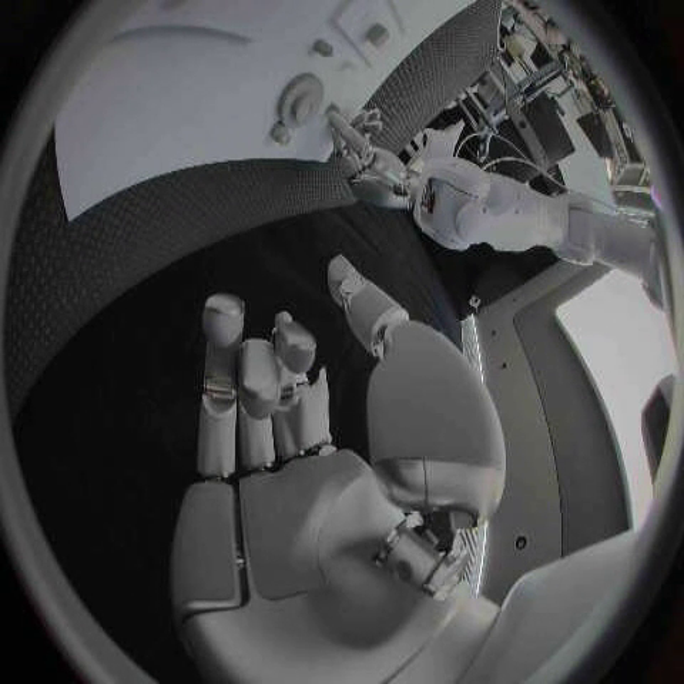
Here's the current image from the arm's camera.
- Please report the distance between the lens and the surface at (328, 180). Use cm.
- Approx. 39.0 centimeters.
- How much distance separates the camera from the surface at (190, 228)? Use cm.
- Approx. 19.2 centimeters.
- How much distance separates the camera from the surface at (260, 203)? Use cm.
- Approx. 27.9 centimeters.
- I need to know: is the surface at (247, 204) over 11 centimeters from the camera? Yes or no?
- Yes.
